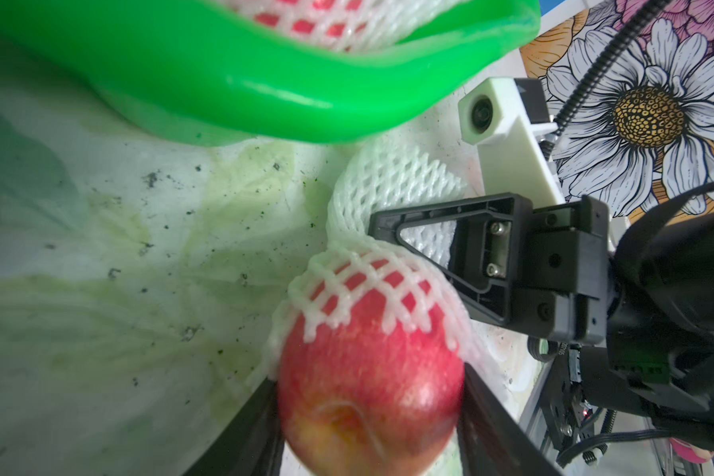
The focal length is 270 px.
Question: What lateral offset separates the red apple from the gripper's fingertips (m)? Number only. Positive means right.
Answer: -0.001

